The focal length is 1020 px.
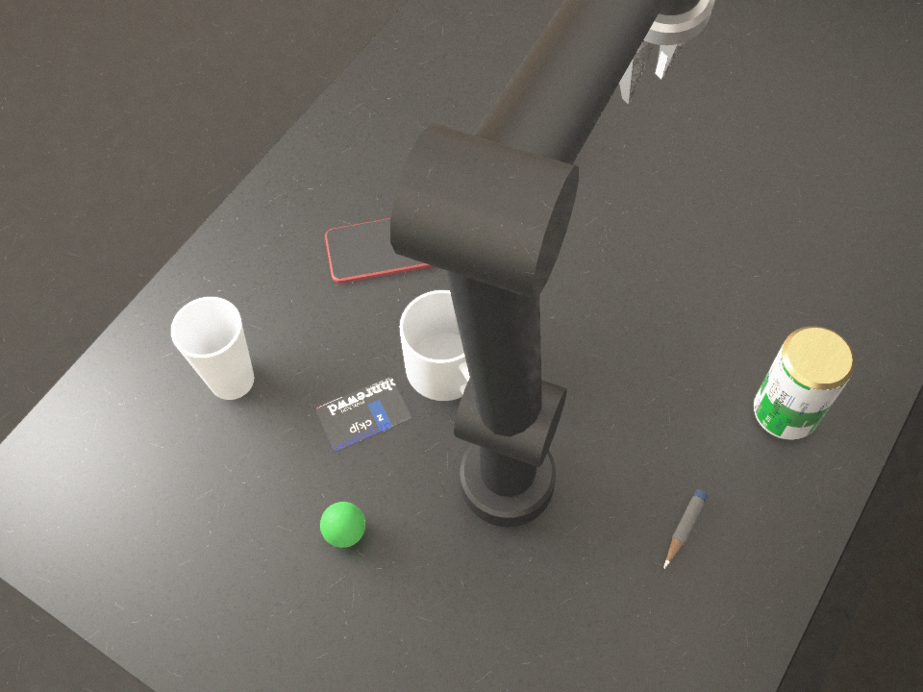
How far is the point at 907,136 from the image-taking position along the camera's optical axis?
1.206 meters

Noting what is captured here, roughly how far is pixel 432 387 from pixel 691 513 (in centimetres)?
28.2

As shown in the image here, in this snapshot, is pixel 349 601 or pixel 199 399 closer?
pixel 349 601

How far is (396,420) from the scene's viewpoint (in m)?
1.044

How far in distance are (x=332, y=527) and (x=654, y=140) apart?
1.969 feet

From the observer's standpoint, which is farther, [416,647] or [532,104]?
[416,647]

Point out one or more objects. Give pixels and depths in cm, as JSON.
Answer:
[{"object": "mug", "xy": [434, 341], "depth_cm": 108.3}, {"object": "card", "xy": [362, 413], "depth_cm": 104.8}]

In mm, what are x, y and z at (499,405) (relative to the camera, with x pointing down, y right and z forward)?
(44, 28, 753)

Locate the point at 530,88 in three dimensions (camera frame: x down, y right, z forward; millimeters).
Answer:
(-136, 36, 539)

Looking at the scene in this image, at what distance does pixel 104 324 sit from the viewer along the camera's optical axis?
6.836 ft

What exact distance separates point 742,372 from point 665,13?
389 mm

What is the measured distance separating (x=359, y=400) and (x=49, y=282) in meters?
1.332

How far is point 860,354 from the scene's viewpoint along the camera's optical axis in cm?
107.0

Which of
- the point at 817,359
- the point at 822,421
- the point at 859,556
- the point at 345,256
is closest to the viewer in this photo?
the point at 817,359

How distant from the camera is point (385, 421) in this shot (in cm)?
104.3

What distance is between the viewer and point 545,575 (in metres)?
0.965

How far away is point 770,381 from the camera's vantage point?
0.976 metres

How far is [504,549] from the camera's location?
3.207 ft
